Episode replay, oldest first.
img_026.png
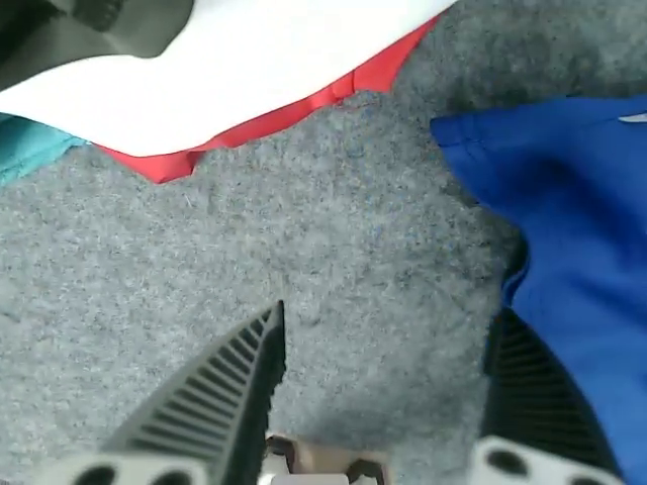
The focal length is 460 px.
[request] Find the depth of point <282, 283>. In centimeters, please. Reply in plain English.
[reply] Close to 19.7 cm.
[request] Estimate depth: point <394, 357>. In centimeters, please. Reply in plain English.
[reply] About 22.9 cm.
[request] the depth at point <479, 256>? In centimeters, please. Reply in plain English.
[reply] Close to 20.3 cm.
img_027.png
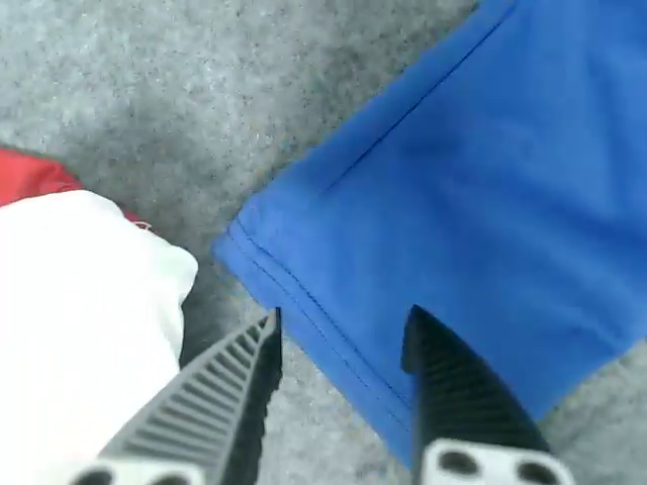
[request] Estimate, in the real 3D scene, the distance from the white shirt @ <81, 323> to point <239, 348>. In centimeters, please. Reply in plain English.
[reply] Straight line: 12.3 cm.
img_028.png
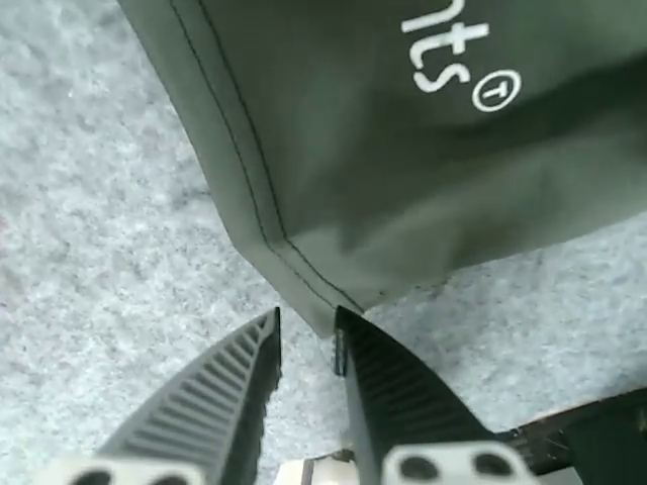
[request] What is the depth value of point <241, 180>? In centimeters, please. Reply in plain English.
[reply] 13.2 cm or so.
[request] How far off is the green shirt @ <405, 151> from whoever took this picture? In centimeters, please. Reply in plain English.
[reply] Looks like 13.2 cm.
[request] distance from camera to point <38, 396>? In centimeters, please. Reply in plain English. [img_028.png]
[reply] 17.6 cm or so.
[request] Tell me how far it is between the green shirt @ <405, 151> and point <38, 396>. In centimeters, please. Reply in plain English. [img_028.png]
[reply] I get 16.2 cm.
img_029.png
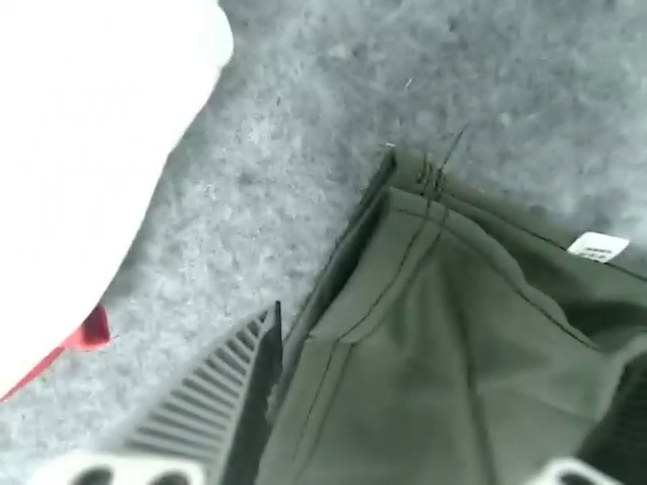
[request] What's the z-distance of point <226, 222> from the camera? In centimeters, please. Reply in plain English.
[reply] 16.2 cm.
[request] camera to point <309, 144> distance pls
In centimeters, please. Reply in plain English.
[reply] 15.3 cm from the camera.
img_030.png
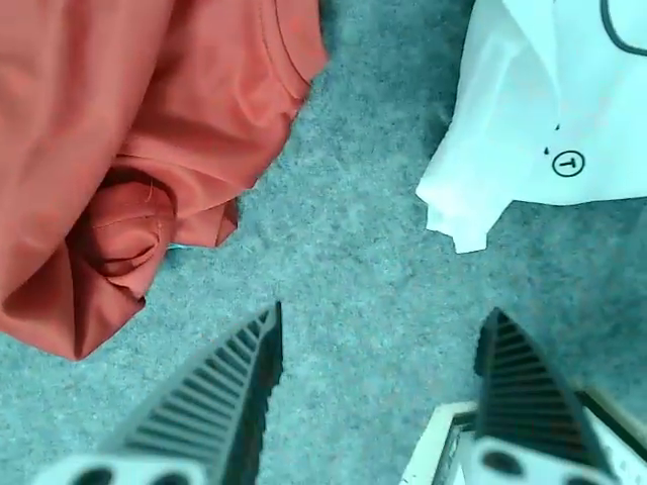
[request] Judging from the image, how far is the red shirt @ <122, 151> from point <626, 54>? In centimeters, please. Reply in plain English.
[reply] Roughly 19.5 cm.
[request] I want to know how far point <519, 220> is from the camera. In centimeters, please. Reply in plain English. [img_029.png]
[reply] Approximately 16.3 cm.
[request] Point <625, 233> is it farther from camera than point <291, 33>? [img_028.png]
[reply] Yep.
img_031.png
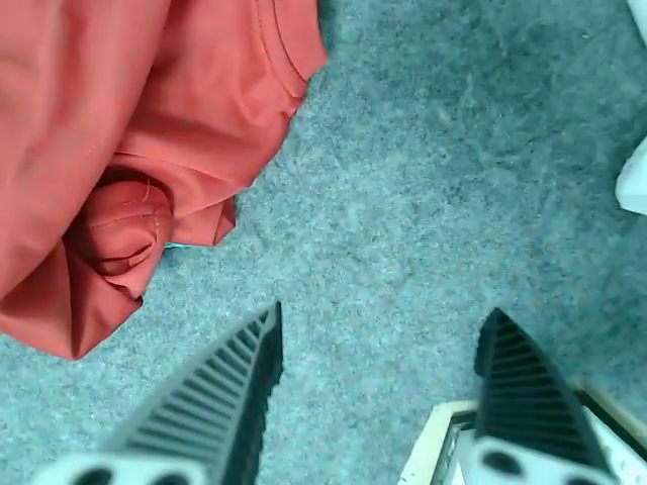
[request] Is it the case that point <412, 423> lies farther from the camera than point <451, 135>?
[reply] Yep.
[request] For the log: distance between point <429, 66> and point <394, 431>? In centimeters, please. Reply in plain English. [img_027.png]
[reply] My estimate is 16.3 cm.
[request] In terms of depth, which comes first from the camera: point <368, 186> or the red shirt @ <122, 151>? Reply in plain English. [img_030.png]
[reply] The red shirt @ <122, 151>, I think.
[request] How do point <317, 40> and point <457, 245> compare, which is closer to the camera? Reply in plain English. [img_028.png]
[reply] Point <317, 40>.
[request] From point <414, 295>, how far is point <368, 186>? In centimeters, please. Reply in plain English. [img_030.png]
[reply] Looks like 5.7 cm.
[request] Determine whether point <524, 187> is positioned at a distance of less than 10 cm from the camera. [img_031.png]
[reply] Nope.
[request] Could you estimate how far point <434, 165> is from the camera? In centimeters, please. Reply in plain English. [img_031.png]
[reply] Close to 19.9 cm.
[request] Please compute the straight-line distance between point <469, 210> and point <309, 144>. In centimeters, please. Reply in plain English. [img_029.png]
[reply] Roughly 5.9 cm in a straight line.
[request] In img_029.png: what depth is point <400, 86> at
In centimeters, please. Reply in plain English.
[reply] About 14.7 cm from the camera.
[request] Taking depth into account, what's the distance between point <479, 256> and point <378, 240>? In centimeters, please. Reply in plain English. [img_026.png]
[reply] Roughly 4.8 cm in a straight line.
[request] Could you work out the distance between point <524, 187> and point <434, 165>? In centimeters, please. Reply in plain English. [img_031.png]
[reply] It comes to 4.0 cm.
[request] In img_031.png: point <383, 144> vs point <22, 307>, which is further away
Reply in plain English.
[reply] Point <383, 144> is farther.
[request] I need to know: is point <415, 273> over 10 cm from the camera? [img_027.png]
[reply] Yep.
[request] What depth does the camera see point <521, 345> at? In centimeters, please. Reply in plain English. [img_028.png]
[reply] Point <521, 345> sits about 19.5 cm away.
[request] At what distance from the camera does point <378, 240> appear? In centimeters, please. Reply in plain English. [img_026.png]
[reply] 19.3 cm.
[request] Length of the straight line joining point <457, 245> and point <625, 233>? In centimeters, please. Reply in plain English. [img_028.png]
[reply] Roughly 6.3 cm.
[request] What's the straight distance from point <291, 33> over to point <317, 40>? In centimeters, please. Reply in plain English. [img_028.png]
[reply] Estimated: 0.7 cm.
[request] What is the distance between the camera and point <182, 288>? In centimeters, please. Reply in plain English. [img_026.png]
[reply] That's 19.8 cm.
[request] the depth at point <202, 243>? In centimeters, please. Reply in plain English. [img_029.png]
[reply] Roughly 16.5 cm.
